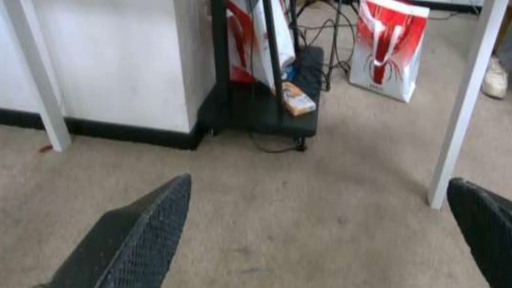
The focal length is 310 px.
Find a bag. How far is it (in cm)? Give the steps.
Position in the image: (392, 26)
Edge pixels: (355, 41), (420, 53)
Size in pixels = sqrt((420 - 355)^2 + (53 - 41)^2) = 66 px
Physical size: about 28.2 cm
Depth = focal length * physical size / size in pixels = 310 * 28.2 / 66 = 132.5 cm
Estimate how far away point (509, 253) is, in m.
0.089
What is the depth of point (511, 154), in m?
1.186
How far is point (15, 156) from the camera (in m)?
0.991
